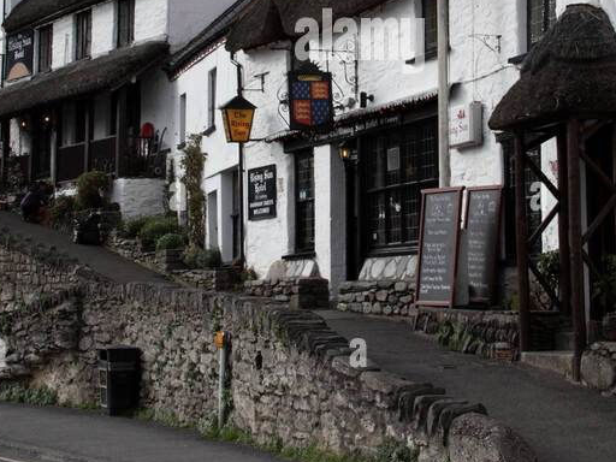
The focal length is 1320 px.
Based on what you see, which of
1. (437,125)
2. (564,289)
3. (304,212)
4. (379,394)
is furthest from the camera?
(304,212)

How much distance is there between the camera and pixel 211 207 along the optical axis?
28.5 meters

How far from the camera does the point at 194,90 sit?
96.6 feet

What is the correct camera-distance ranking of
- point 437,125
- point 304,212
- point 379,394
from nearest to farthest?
1. point 379,394
2. point 437,125
3. point 304,212

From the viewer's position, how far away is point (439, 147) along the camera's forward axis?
716 inches

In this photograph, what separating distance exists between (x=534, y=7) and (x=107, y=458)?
8.01m

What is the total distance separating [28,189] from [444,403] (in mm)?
24443

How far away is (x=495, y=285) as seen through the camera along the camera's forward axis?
56.5 feet

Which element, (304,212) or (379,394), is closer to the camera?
(379,394)

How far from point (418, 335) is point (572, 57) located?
494 cm

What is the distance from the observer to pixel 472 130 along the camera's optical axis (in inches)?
717

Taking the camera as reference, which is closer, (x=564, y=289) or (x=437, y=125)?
(x=564, y=289)

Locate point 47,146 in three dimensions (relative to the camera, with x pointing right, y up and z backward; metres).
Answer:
(-7.66, 2.51, -39.00)

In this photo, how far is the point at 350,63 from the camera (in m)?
22.0

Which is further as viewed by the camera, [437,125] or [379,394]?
[437,125]

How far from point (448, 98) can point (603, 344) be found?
191 inches

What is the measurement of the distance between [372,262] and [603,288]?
699 centimetres

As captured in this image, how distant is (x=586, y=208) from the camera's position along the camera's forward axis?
16.5 meters

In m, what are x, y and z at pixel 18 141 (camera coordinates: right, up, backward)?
(-8.85, 2.76, -40.59)

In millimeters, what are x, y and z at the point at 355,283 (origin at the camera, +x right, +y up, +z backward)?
(783, -846, -21715)

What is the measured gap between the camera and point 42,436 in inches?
684

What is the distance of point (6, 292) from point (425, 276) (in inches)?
424

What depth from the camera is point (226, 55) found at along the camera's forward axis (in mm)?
26923
